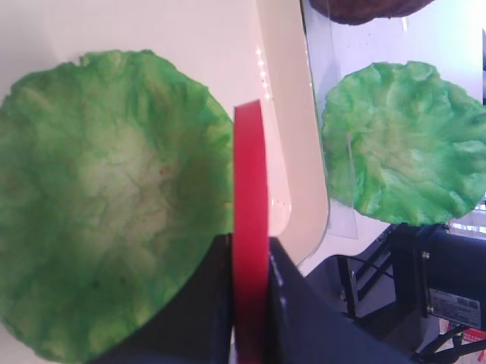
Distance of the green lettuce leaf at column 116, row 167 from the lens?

14.3 cm

